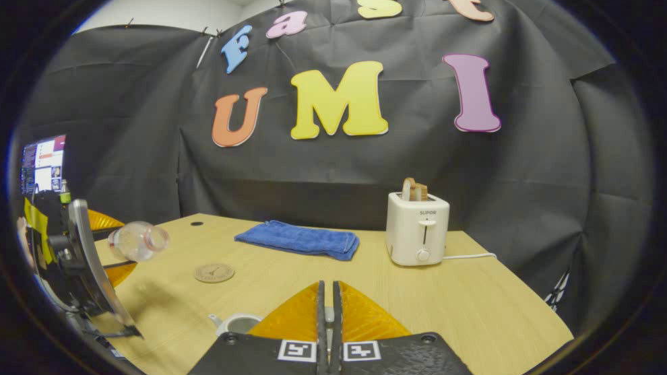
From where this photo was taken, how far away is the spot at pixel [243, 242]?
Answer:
Roughly 0.572 metres.
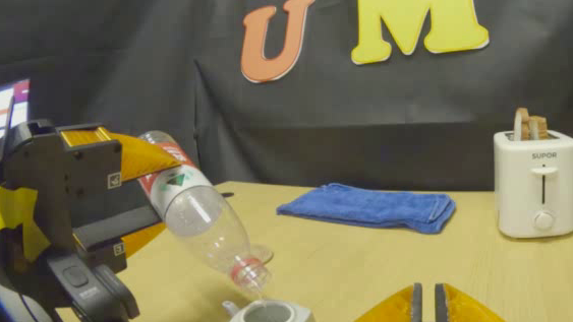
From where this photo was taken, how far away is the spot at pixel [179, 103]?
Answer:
Roughly 1.216 metres.
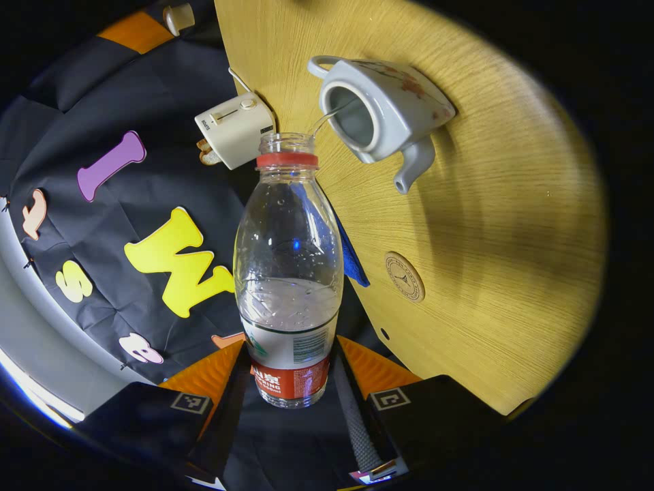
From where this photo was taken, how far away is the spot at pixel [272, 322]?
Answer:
Roughly 0.094 metres.
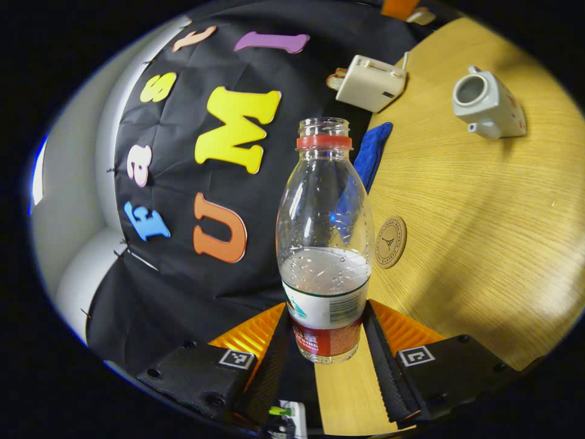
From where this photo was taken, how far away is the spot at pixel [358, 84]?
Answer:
Roughly 0.350 metres.
